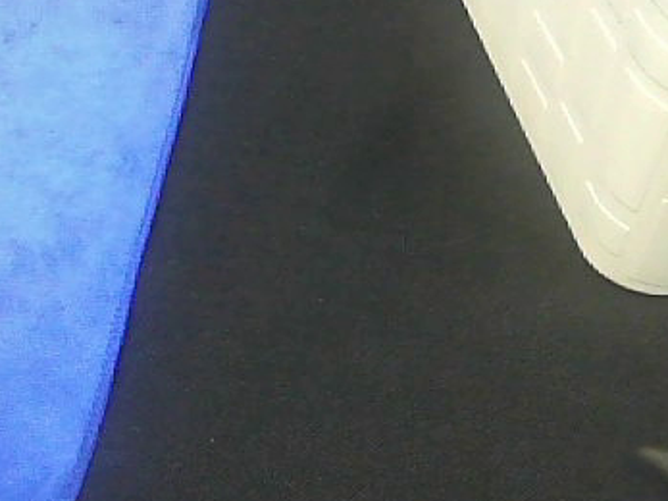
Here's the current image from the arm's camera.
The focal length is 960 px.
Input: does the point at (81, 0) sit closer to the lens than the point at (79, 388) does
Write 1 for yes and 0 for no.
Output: 0
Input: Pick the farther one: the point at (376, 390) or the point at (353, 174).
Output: The point at (353, 174)
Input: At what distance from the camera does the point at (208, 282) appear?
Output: 17.5 inches
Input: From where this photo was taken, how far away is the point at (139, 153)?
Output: 19.4 inches
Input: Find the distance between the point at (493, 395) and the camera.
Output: 16.6 inches
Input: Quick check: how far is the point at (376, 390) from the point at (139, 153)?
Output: 7.1 inches
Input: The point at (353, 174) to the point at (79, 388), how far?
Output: 7.1 inches
